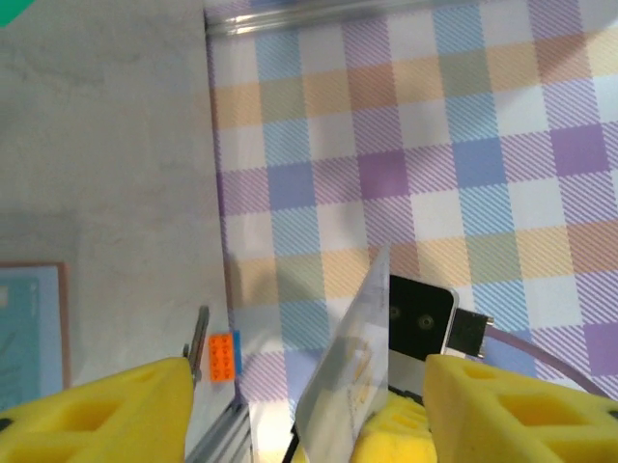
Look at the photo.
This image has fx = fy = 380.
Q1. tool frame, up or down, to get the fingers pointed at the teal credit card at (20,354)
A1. It's down in the gripper's frame.

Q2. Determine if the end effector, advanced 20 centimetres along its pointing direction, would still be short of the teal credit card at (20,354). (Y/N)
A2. N

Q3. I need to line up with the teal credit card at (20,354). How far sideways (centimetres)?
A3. 16.3 centimetres left, roughly.

